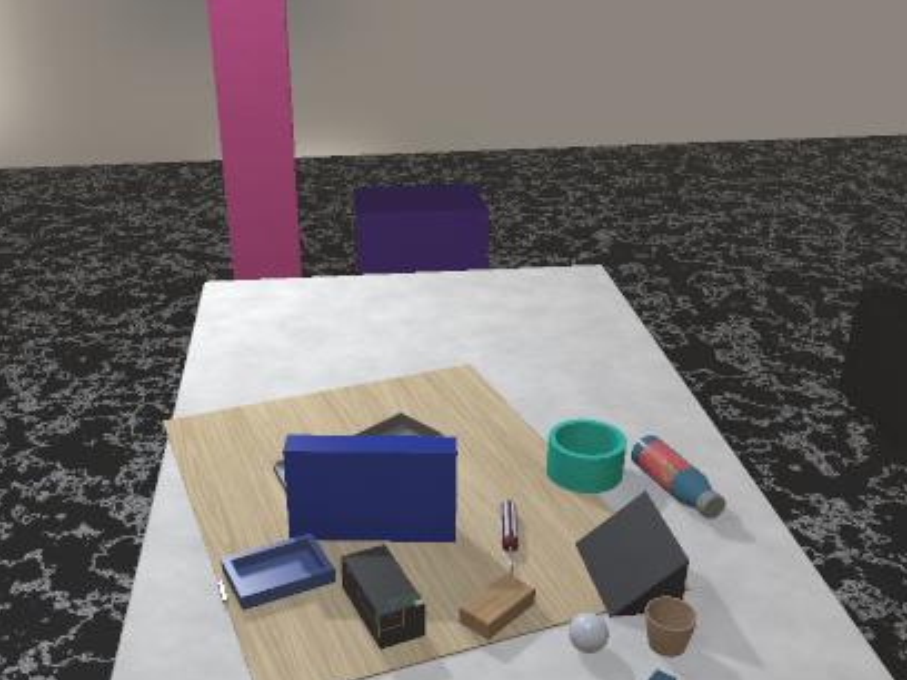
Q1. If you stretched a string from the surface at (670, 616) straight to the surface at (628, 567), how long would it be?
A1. around 69 mm

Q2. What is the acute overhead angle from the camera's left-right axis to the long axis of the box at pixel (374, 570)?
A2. around 64°

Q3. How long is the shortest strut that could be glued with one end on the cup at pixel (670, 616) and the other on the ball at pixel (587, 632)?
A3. around 36 mm

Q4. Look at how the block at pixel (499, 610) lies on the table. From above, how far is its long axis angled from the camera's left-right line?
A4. around 49°

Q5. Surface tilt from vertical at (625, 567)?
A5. around 50°

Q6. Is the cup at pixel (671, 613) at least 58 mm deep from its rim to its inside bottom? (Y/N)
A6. N

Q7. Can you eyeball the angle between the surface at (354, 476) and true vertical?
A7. around 0°

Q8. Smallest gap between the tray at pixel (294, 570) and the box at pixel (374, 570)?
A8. around 12 mm

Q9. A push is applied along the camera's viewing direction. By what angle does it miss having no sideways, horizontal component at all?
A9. around 65°

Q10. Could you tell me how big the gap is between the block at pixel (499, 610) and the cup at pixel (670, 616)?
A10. around 109 mm

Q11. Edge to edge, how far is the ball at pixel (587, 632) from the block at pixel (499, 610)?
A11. around 54 mm

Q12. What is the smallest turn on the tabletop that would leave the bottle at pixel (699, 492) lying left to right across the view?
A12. around 66°

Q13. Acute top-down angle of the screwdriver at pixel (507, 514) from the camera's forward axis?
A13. around 0°

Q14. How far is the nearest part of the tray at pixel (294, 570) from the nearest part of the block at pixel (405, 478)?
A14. around 9 mm

